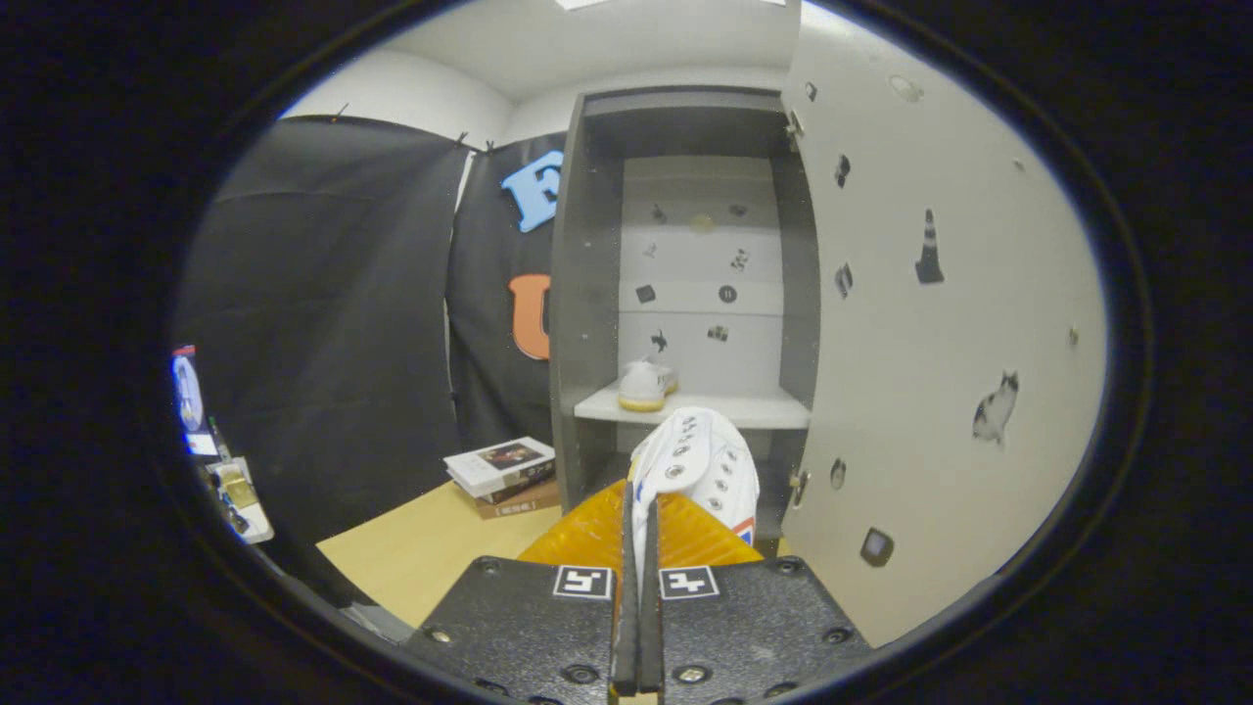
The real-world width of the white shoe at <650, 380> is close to 7 cm.
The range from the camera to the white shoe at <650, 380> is 42 cm.
